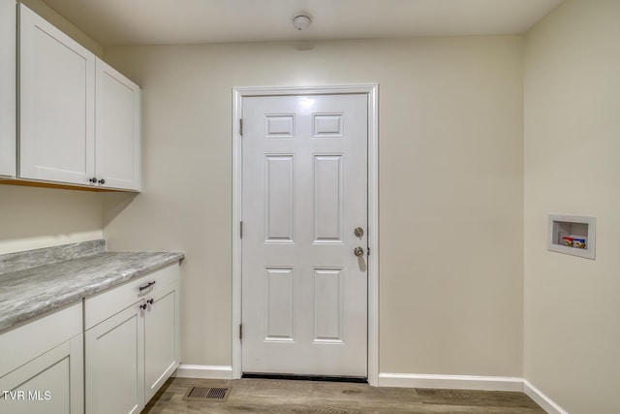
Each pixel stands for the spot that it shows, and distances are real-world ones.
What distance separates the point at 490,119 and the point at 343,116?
1.03m

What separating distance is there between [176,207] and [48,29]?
1189mm

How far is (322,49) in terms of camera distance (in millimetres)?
2125

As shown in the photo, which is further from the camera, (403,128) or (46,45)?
(403,128)

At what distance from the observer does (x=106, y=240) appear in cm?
219

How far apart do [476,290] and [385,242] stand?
2.36 ft

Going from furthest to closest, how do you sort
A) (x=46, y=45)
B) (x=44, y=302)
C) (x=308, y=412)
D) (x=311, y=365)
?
(x=311, y=365) > (x=308, y=412) > (x=46, y=45) > (x=44, y=302)

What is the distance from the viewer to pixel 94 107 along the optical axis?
1.69 metres

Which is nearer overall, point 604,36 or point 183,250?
point 604,36

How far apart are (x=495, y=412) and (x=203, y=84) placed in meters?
2.95

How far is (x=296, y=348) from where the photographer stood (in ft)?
7.03

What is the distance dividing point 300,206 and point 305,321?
846mm

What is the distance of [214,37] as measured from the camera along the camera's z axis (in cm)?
210

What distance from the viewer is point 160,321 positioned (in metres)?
1.88

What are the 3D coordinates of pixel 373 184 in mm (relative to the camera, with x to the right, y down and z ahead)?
(455, -160, 2096)

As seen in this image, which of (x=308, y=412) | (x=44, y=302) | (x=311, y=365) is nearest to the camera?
(x=44, y=302)

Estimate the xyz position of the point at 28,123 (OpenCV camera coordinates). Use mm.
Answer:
(-1250, -370, 1299)

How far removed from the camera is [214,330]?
2170mm

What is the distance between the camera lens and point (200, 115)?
2.18m

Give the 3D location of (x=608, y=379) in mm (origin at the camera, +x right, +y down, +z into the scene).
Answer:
(1499, 865, 1467)

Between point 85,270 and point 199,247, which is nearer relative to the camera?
point 85,270

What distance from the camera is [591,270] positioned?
1567mm

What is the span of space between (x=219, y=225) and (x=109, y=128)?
3.02 ft
